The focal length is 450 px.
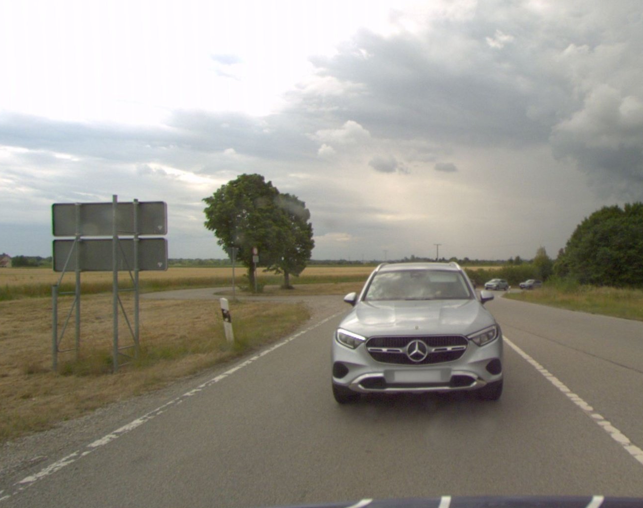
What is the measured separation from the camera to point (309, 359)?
28.3 ft

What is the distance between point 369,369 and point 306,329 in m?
8.59

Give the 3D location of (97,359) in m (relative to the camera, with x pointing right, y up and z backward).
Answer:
(-3.67, -1.87, -9.21)

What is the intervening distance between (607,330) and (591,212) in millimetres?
36588

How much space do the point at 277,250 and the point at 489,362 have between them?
3007 centimetres

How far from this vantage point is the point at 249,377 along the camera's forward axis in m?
7.49

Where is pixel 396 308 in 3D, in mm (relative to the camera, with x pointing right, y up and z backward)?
(1087, -767, -6243)

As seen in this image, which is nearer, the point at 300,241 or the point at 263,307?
the point at 263,307

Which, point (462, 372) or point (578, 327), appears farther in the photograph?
point (578, 327)

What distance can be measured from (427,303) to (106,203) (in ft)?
18.2

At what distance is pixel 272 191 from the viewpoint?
1364 inches

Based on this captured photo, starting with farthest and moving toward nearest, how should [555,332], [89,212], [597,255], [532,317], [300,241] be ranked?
[300,241], [597,255], [532,317], [555,332], [89,212]

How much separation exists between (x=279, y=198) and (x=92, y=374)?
27.5m

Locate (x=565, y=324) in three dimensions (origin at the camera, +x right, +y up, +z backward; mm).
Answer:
(7406, -2163, -12265)

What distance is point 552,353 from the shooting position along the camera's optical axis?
25.5ft

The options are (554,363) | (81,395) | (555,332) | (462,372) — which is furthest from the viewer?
(555,332)

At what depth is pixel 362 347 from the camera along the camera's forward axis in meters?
4.51

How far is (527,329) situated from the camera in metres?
11.1

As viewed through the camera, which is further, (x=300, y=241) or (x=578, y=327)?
(x=300, y=241)

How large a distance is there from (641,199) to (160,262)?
44.4 m

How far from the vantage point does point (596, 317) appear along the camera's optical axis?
14836 mm

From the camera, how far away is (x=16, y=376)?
28.7 feet

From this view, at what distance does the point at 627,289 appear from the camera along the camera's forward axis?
85.6 feet
